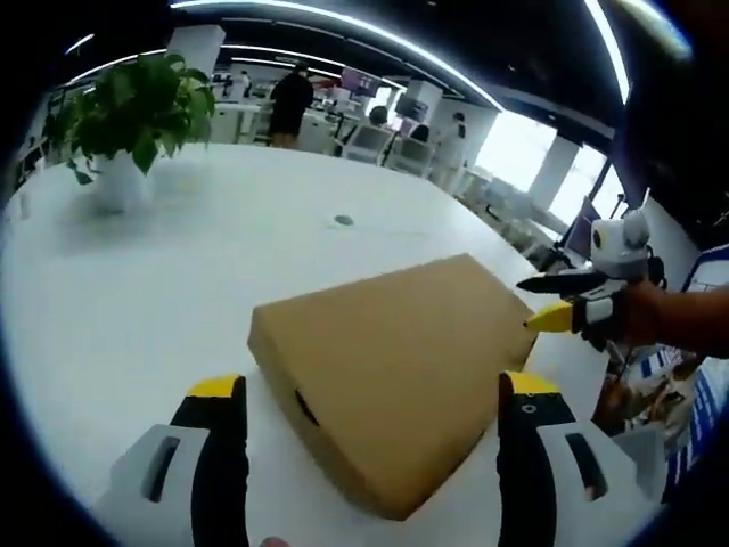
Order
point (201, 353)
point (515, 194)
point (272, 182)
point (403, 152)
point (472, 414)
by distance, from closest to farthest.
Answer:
point (472, 414) → point (201, 353) → point (272, 182) → point (403, 152) → point (515, 194)

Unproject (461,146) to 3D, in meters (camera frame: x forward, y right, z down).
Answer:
(3.130, 1.342, -1.899)

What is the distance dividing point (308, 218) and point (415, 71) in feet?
20.944

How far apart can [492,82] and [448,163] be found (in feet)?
8.379

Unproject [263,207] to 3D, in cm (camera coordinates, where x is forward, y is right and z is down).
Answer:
(42.1, -21.3, -12.3)

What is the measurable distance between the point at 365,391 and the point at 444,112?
271.51 inches

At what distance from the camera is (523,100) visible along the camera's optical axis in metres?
3.097

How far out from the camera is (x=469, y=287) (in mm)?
256

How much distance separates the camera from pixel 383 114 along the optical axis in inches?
82.26

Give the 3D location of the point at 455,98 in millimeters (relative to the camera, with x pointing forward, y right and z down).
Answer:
(4922, 2169, -4601)

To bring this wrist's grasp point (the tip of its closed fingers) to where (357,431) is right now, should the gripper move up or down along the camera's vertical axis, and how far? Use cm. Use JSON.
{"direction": "down", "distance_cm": 3.2}

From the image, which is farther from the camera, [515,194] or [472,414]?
[515,194]

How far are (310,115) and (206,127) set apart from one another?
2.721 meters

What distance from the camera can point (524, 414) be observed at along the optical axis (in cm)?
6.7

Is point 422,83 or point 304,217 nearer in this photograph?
point 304,217

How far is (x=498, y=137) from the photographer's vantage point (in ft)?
13.933

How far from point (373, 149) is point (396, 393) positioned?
105.70 inches

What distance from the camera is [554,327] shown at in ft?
0.570

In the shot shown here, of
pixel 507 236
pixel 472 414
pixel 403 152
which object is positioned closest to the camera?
pixel 472 414

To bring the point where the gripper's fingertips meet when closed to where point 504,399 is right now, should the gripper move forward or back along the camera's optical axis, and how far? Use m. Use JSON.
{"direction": "back", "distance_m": 0.038}

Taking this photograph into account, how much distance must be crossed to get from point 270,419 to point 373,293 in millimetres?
142

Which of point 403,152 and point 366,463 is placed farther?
point 403,152

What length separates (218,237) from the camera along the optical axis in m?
0.312

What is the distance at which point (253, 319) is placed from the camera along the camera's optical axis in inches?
5.59

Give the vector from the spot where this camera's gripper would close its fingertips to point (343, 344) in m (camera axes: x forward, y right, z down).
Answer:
(0.021, -0.016, -0.004)

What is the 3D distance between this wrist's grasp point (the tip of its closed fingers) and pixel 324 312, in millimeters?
53

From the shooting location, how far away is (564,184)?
3339 mm
